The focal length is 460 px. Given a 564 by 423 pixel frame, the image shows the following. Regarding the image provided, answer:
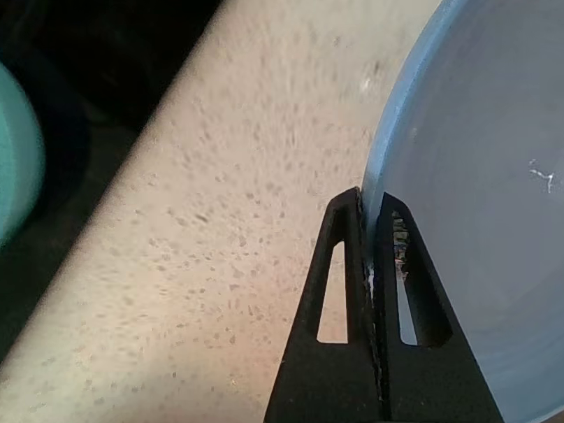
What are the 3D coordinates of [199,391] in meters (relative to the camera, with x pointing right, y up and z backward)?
(-0.047, -0.105, -0.264)

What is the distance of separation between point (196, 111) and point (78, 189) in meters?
0.070

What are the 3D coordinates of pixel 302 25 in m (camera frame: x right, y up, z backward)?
(0.011, 0.096, -0.237)

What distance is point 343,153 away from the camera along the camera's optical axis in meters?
0.254

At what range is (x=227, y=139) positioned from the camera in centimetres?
24.1

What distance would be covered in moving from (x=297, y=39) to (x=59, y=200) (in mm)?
145

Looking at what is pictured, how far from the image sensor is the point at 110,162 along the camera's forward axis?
0.233 metres

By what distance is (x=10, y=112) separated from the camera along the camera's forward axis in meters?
0.173

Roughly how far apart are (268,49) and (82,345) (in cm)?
18.4

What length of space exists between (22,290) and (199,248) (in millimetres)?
91

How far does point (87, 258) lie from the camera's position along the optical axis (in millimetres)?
240

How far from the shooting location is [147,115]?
232mm

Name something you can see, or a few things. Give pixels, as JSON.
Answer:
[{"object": "light-blue plate", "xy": [560, 193]}]

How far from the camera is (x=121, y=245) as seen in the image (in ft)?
0.793

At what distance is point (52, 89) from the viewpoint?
0.732 feet
